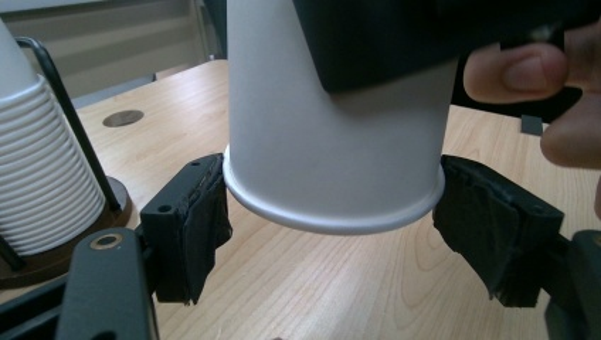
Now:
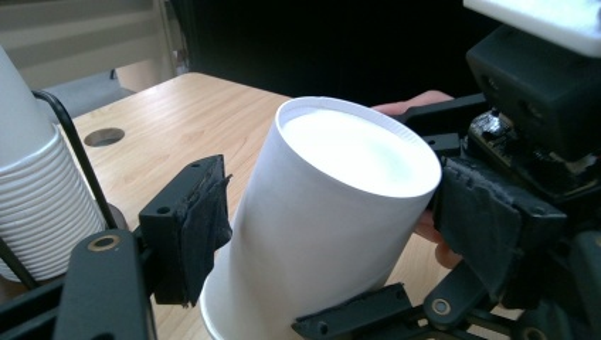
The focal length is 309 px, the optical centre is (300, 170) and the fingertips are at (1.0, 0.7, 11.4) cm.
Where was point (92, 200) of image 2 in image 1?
[87, 170]
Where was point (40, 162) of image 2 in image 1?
[13, 110]
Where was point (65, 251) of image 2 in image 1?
[53, 222]
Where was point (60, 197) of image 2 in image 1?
[42, 156]
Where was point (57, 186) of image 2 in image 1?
[38, 142]
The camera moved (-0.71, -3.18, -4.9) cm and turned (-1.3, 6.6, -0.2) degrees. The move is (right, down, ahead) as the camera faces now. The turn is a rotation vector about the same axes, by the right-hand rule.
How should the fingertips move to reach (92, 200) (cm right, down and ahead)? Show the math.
Match in image 1: (87, 170)
Lens distortion: small
Without the rotation = (87, 170) rotated by (1.3, -6.6, 0.2) degrees = (30, 162)
Parallax in x = 30 - 92 = -62 px
Pixels from centre = 30 - 300 = -270 px
Depth = (focal length · move right - pixels from centre · move ahead) / parallax = (309 · (-0.71) - (-270) · (-4.9)) / (-62) = (-219.39 - 1323) / (-62) = -1542.39 / (-62) = 24.9 cm
Right of the camera ≈ -17.0 cm
Down from the camera ≈ 2.5 cm
Offset = (right, down, depth) - fingertips = (-17.0, 2.5, 24.9) - (1.0, 0.7, 11.4) = (-18.0, 1.8, 13.5) cm
Between the fingers? no
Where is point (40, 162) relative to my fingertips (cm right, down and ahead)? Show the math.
Match in image 1: (13, 110)
Lens distortion: small
Without the rotation = (13, 110) rotated by (1.3, -6.6, 0.2) degrees = (-63, 93)
Parallax in x = -63 - 40 = -103 px
Pixels from centre = -63 - 300 = -363 px
Depth = (focal length · move right - pixels from centre · move ahead) / parallax = (309 · (-0.71) - (-363) · (-4.9)) / (-103) = (-219.39 - 1778.7) / (-103) = -1998.09 / (-103) = 19.4 cm
Right of the camera ≈ -16.5 cm
Down from the camera ≈ -0.5 cm
Offset = (right, down, depth) - fingertips = (-16.5, -0.5, 19.4) - (1.0, 0.7, 11.4) = (-17.5, -1.2, 8.0) cm
Between the fingers? no
